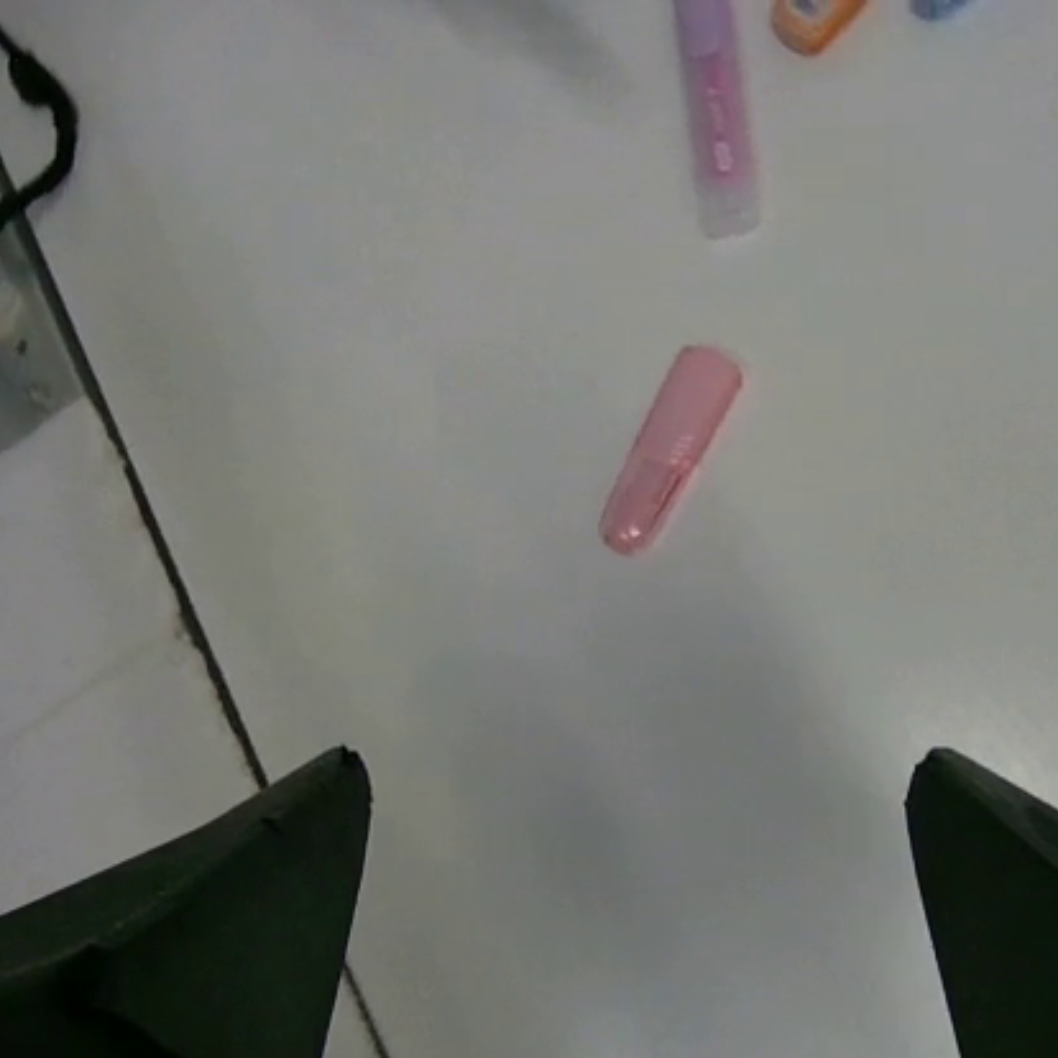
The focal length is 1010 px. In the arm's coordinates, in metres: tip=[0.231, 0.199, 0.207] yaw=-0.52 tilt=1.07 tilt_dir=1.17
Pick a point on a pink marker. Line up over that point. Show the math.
Pink marker: at (716, 100)
Where the gripper would land: (781, 805)
Offset right in the image ≈ -0.015 m
Offset up in the image ≈ 0.280 m
Image right, in the arm's axes = (cos(yaw), sin(yaw)) = (cos(-0.52), sin(-0.52)) = (0.868, -0.497)
Image up, in the arm's axes = (-sin(yaw), cos(yaw)) = (0.497, 0.868)
Move = offset right × image right + offset up × image up = -0.015 × (0.868, -0.497) + 0.280 × (0.497, 0.868) = (0.126, 0.250) m
Target = tip + move = (0.231, 0.199) + (0.126, 0.250) = (0.357, 0.449) m
Length of the move = √(0.126² + 0.250²) = 0.280 m
Lined up before moving (within 0.02 m)? 0.280 ≥ 0.02, so no
